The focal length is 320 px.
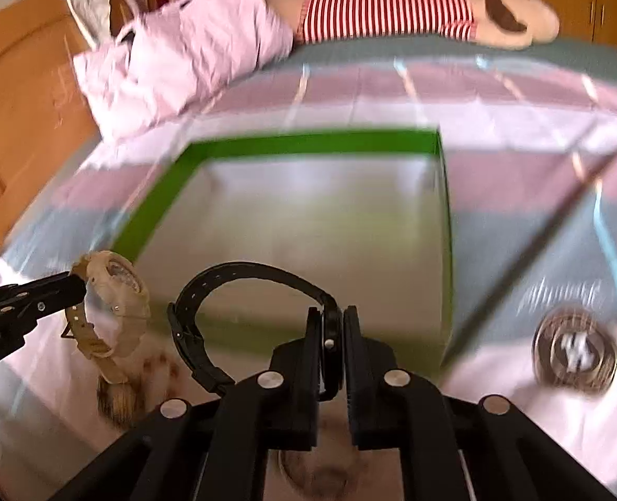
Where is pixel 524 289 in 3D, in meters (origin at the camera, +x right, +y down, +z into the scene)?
(0.173, 0.033, 0.216)

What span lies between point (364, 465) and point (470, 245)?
0.20 metres

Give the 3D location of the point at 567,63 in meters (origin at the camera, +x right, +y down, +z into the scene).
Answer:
(0.675, -0.492, 0.531)

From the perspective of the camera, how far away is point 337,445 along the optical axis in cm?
18.5

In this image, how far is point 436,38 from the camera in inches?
27.99

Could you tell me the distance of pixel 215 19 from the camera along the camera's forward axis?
61.9 centimetres

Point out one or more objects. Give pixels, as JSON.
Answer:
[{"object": "black watch", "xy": [245, 308]}]

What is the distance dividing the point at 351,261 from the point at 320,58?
2.114ft

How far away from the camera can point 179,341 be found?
120 mm

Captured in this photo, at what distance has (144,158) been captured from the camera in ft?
1.72

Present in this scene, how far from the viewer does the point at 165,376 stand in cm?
24.2

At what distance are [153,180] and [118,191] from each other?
7.7 cm

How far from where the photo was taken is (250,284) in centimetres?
27.9

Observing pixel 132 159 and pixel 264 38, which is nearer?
pixel 132 159

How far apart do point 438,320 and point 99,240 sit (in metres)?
0.43

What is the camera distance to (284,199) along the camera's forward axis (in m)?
0.35

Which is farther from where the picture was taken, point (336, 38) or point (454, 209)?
point (336, 38)

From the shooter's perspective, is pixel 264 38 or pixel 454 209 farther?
pixel 264 38
